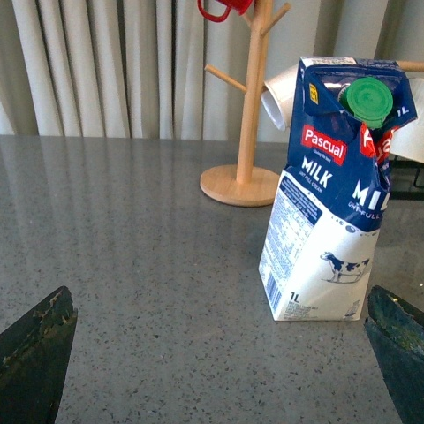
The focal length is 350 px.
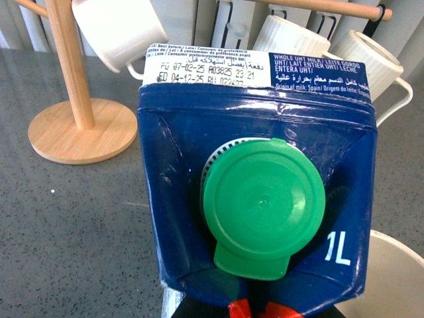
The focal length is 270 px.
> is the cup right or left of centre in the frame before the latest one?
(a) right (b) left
(a) right
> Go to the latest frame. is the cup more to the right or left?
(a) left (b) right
(a) left
